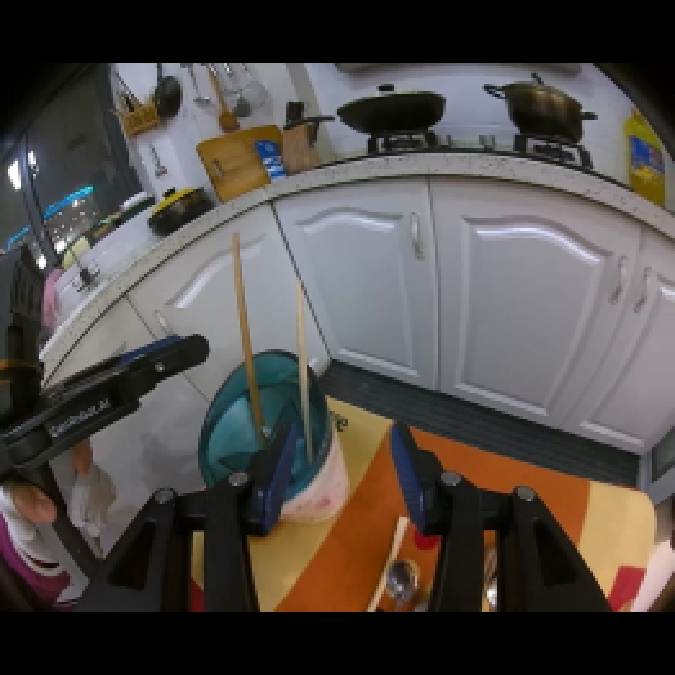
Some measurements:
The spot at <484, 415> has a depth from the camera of 30in.
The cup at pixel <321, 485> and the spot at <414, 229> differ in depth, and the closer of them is the cup at pixel <321, 485>.
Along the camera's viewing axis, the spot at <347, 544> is 8in out.
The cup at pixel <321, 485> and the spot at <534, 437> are 32in apart.
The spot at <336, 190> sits 20in from the camera.
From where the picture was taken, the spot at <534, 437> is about 25in away.
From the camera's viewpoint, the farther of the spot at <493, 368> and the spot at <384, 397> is the spot at <384, 397>.
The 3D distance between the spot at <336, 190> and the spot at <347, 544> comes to 25in.
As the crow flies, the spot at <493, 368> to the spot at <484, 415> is 9in.
